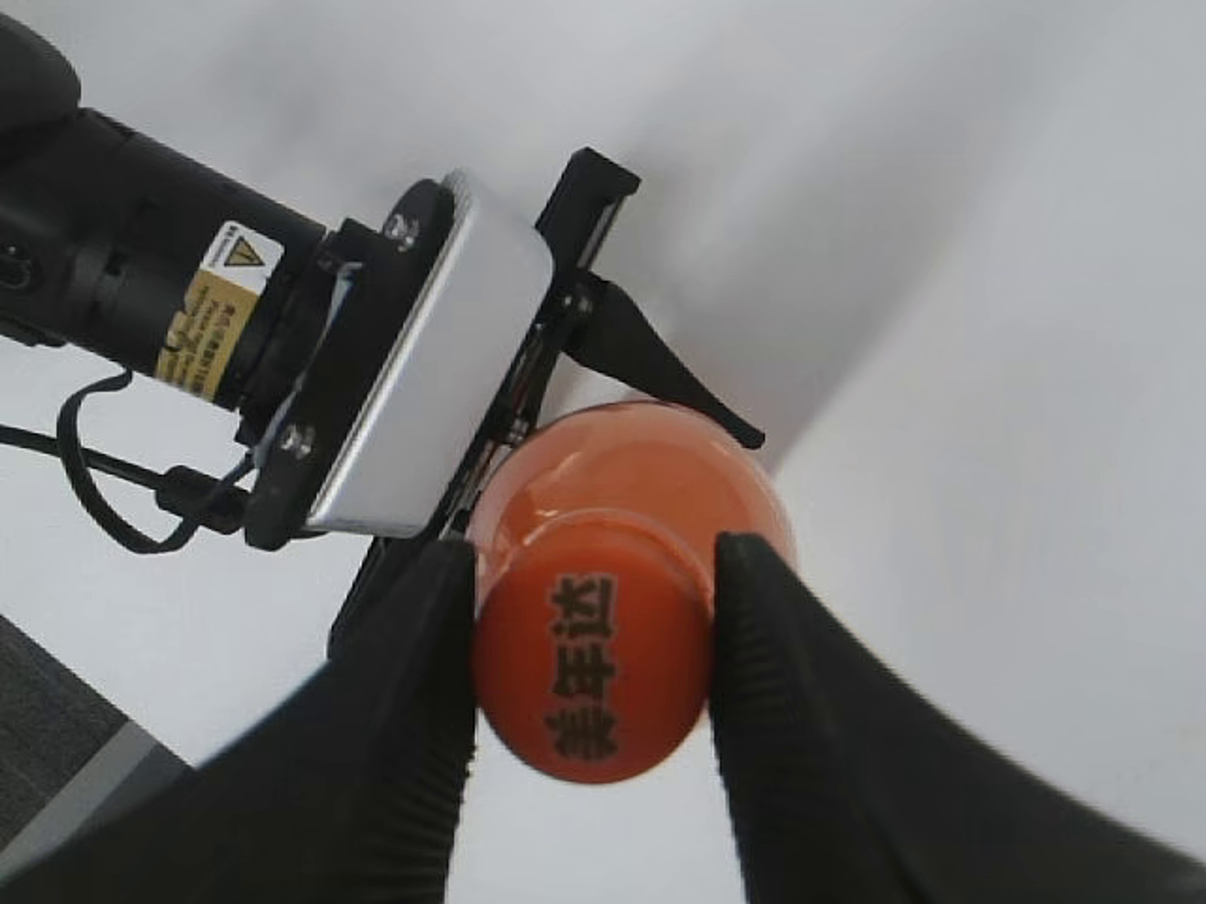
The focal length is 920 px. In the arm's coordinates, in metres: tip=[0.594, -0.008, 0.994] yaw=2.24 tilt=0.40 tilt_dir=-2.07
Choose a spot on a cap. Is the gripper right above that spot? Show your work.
Cap: pixel (594, 660)
Going straight down, the gripper lands at: (598, 611)
Offset right in the image ≈ 0.002 m
Offset up in the image ≈ -0.003 m
Image right, in the arm's axes = (cos(yaw), sin(yaw)) = (cos(2.24), sin(2.24)) = (-0.620, 0.784)
Image up, in the arm's axes = (-sin(yaw), cos(yaw)) = (-0.784, -0.620)
Move = offset right * image right + offset up * image up = 0.002 * (-0.620, 0.784) + (-0.003) * (-0.784, -0.620) = (0.001, 0.003) m
Target = tip + move = (0.594, -0.008) + (0.001, 0.003) = (0.595, -0.005) m
Distance to move = sqrt(0.001^2 + 0.003^2) = 0.003 m
Lined up (within 0.02 m)? 0.003 < 0.02, so yes
